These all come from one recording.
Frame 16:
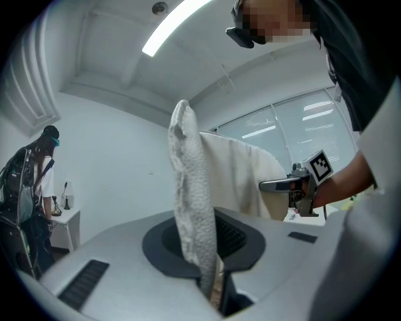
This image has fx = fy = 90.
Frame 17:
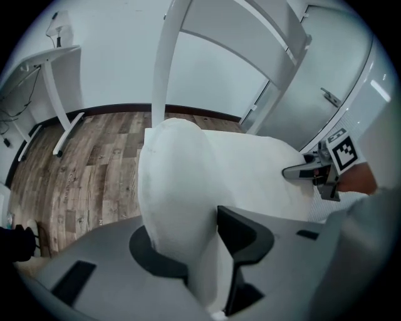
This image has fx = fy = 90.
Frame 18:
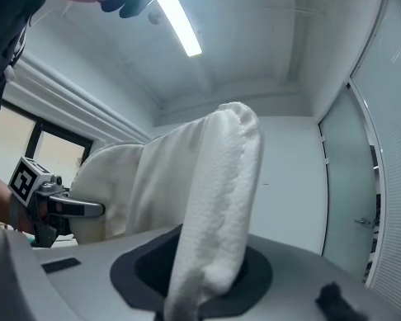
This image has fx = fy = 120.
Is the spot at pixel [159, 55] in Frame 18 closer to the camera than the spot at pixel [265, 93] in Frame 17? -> No
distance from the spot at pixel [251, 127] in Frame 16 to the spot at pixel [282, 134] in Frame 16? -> 1.8ft
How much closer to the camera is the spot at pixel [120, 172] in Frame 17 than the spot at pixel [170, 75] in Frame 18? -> 5.7ft
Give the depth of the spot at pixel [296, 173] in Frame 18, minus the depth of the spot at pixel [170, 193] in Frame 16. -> -1.2ft
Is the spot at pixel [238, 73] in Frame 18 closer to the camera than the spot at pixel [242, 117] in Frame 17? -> No
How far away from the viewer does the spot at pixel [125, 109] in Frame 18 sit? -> 6.6ft
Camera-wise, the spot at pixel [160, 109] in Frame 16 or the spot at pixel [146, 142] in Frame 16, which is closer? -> The spot at pixel [146, 142] in Frame 16
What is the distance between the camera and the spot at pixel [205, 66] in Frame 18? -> 6.7ft
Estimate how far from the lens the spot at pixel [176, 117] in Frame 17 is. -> 3.4ft
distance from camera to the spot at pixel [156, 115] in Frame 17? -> 0.6ft
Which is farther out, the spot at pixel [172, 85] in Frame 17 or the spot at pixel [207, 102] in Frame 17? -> The spot at pixel [207, 102] in Frame 17
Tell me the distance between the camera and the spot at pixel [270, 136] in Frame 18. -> 6.0ft
